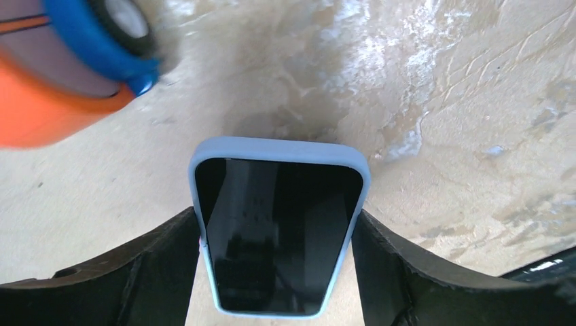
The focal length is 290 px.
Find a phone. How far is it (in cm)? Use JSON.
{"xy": [280, 189], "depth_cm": 12.0}
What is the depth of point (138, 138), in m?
0.140
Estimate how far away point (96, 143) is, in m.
0.141
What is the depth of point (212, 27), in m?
0.113
